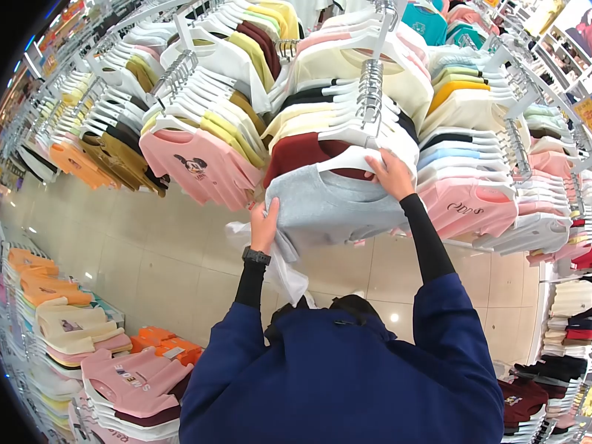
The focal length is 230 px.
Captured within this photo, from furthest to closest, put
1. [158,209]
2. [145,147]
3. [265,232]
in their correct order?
[158,209], [145,147], [265,232]

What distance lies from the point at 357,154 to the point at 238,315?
0.42 m

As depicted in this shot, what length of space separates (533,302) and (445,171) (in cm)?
280.2

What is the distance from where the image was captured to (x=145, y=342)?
1065 mm

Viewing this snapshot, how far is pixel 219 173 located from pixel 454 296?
0.77m

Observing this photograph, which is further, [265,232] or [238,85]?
[238,85]

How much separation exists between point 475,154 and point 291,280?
673 mm

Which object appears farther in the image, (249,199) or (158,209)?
(158,209)

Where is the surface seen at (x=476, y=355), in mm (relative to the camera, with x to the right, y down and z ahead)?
(272, 207, 220)

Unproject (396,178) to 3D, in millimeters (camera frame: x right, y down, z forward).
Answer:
(195, -88, 410)

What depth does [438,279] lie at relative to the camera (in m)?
0.35

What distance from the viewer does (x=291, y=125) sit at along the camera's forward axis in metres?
0.59

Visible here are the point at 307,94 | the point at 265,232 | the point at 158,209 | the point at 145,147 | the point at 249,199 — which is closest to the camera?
the point at 265,232

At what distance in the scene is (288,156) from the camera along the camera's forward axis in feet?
1.92

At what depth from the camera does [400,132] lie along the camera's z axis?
57.0 centimetres

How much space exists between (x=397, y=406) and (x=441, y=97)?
30.44 inches

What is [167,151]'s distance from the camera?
2.283ft

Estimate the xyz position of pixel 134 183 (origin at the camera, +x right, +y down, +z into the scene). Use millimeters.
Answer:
(-1053, -253, 1175)

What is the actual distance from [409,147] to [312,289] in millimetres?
1164

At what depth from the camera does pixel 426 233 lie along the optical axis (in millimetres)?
371

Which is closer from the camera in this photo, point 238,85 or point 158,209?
point 238,85

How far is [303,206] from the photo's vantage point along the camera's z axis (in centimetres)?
50.5

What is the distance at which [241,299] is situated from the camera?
453mm
